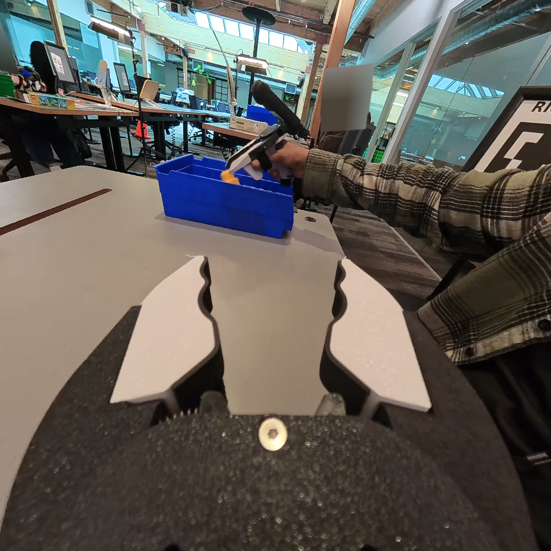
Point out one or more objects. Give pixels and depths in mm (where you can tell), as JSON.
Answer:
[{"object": "plaid sleeve", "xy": [417, 190], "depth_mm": 423}, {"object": "framed marker board", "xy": [521, 134], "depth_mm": 528}, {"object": "bin", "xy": [223, 205], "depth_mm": 488}, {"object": "grey table", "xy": [89, 268], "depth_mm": 328}, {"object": "orange block", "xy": [229, 176]}]

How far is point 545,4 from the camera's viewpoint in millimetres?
2358

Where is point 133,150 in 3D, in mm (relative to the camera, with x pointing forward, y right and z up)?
(3848, -2367, 2076)

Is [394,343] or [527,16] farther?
[527,16]

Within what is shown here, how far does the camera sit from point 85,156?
2.756m

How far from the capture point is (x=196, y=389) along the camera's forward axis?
6.7 cm

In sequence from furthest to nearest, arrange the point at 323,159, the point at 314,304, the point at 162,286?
the point at 323,159 → the point at 314,304 → the point at 162,286

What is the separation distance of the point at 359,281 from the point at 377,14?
760.8 centimetres

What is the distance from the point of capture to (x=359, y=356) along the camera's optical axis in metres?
0.071

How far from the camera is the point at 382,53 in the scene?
4.570 m

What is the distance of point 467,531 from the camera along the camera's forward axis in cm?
3.8

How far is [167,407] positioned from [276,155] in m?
0.515

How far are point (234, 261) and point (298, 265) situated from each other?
12.5 cm

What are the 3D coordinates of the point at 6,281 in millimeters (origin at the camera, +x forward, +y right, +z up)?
(279, -325, -7)

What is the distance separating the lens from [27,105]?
155.7 centimetres

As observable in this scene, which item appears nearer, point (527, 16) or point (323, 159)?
point (323, 159)

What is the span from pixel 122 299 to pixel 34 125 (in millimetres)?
2801

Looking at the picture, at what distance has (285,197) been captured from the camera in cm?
46.6
